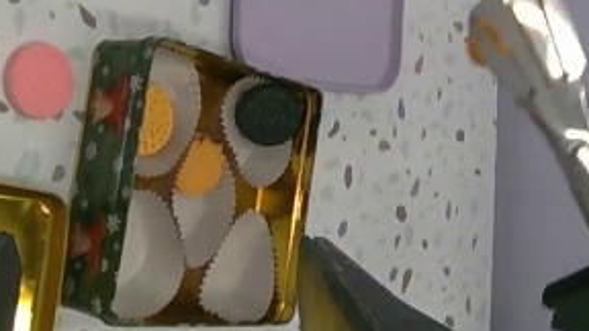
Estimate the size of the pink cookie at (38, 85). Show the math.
Physical size ≈ 4.4 cm
Edges: (38, 41), (38, 117)
Size in the image = 117 - 41 = 76 px
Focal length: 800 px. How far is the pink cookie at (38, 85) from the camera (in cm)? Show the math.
Distance from the camera = focal length · physical size / size in the image = 800 · 4.4 / 76 = 46.3 cm
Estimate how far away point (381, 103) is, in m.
0.732
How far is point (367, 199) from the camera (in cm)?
71.9
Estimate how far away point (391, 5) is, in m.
0.729
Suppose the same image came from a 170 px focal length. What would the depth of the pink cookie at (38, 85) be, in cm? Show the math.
Distance from the camera = focal length · physical size / size in the image = 170 · 4.4 / 76 = 9.8 cm
